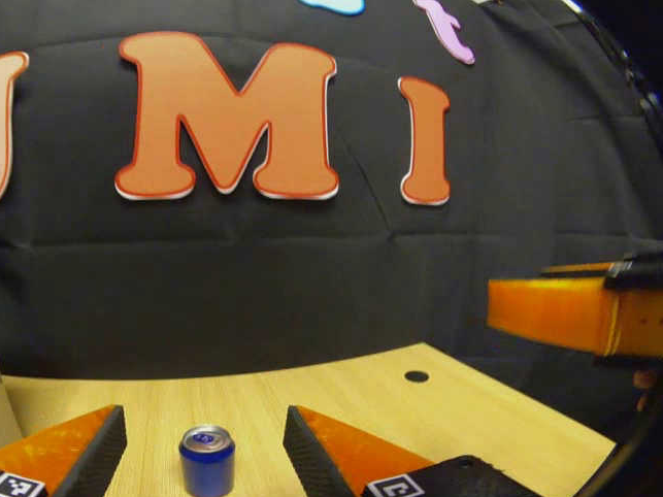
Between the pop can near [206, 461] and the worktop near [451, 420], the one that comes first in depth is the pop can.
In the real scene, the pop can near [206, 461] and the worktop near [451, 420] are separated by 450 mm, point to point.
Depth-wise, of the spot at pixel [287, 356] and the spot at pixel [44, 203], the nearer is the spot at pixel [44, 203].
